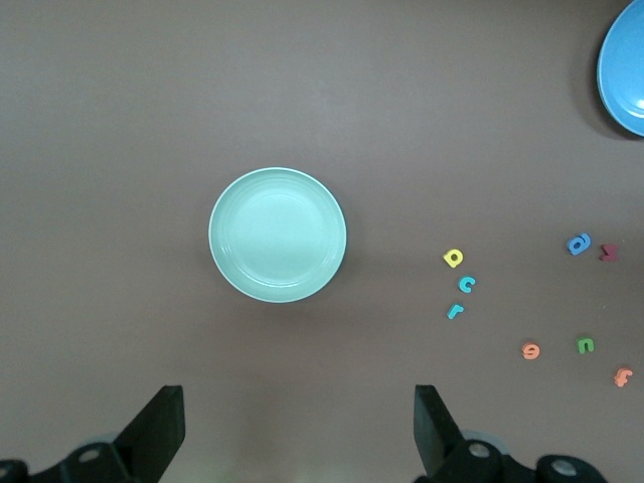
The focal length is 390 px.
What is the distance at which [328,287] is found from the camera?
23.79 inches

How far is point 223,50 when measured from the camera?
536 mm

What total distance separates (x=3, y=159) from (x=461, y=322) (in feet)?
2.39

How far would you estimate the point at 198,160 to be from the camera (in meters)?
0.56

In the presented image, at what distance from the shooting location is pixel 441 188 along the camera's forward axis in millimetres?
575

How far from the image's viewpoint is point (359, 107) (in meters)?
0.55

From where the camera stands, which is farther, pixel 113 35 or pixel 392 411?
pixel 392 411

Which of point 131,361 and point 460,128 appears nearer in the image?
point 460,128

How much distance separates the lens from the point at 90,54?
536 millimetres

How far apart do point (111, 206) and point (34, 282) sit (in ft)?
0.58

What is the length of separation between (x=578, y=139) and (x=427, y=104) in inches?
8.99

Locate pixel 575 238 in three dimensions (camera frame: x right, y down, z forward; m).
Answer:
(0.380, -0.011, 0.588)

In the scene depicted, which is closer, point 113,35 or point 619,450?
point 113,35

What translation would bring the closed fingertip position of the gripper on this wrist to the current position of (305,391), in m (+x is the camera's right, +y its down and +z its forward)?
(-0.022, 0.177, 0.475)

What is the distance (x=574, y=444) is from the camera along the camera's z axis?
66.2cm

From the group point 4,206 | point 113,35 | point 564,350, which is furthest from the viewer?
point 564,350

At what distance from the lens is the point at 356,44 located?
0.54m

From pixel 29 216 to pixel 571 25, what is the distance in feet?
2.71

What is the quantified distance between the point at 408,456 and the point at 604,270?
440 mm

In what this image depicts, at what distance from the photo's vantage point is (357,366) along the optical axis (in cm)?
63.1

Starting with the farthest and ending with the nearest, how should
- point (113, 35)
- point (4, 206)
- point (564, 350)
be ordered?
point (564, 350)
point (4, 206)
point (113, 35)

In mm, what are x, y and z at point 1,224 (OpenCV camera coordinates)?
(-486, -32, 581)

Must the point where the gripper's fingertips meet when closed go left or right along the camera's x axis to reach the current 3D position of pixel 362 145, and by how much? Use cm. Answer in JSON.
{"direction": "right", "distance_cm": 6.5}

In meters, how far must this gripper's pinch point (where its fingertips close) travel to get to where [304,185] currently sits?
0.42

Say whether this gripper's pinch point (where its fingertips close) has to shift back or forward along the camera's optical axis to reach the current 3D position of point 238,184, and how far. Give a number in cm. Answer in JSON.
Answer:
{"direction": "forward", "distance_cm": 38.9}

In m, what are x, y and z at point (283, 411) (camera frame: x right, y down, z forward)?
(-0.070, 0.274, 0.645)

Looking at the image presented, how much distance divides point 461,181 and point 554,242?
17.6 cm
